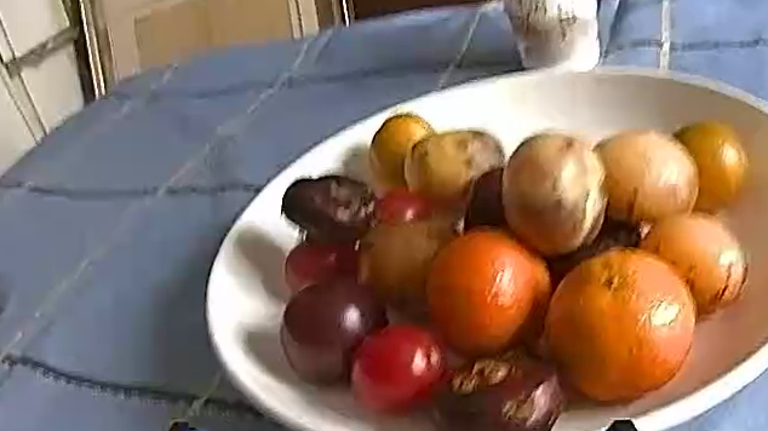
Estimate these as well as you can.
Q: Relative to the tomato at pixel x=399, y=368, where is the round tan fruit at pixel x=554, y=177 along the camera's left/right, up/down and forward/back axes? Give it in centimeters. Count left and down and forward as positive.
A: (-5.1, -6.2, +0.0)
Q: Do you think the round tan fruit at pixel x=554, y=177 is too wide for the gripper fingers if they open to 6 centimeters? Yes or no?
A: No
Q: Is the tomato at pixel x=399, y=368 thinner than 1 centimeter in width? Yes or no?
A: No
